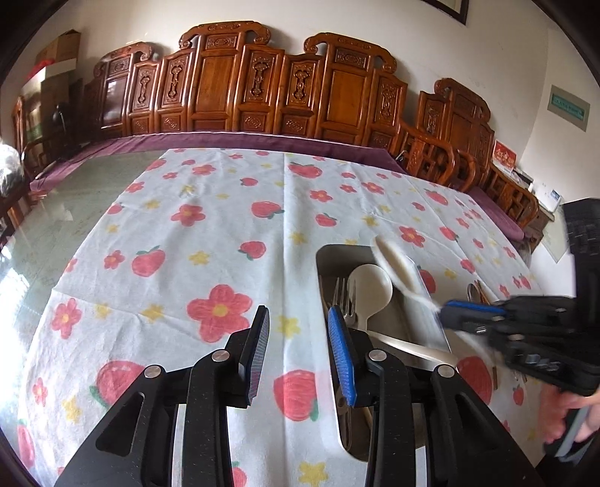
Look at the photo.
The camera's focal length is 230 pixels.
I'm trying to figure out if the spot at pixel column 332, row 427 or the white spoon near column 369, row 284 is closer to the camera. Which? The spot at pixel column 332, row 427
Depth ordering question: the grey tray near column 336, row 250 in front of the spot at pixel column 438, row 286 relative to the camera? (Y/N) Y
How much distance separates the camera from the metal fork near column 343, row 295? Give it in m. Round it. 0.25 m
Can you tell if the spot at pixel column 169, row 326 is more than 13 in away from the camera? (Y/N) N
